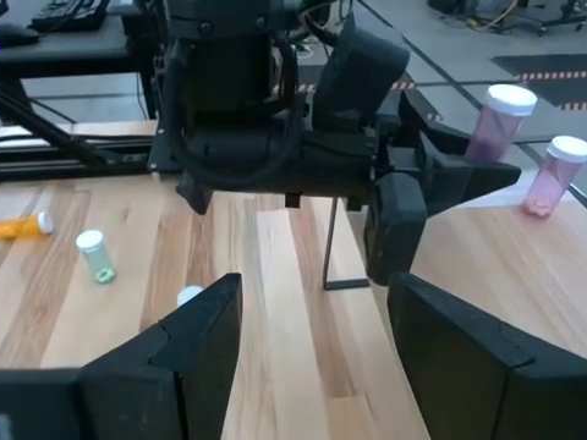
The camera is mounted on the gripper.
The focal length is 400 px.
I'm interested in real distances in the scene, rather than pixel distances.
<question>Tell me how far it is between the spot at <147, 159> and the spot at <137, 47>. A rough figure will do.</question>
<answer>Approximately 39 cm.</answer>
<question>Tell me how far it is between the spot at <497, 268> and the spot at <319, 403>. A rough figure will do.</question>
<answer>Approximately 19 cm.</answer>
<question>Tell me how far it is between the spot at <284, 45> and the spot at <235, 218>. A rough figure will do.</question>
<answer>Approximately 34 cm.</answer>
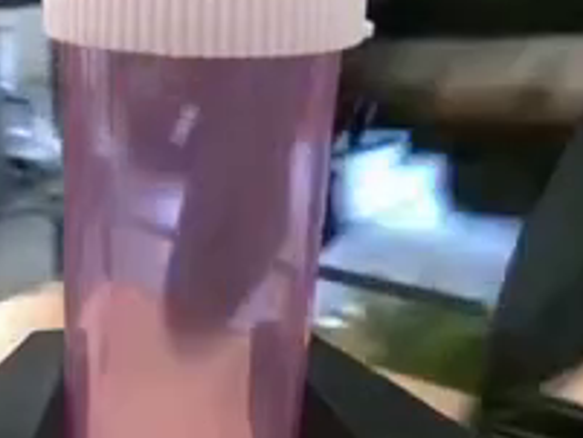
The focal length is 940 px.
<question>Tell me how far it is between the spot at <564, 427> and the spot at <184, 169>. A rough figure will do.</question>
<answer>Approximately 56 cm.</answer>
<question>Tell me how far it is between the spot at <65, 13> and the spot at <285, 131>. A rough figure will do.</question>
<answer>Approximately 2 cm.</answer>
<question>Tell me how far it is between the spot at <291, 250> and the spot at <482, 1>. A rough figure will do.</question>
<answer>Approximately 12 cm.</answer>
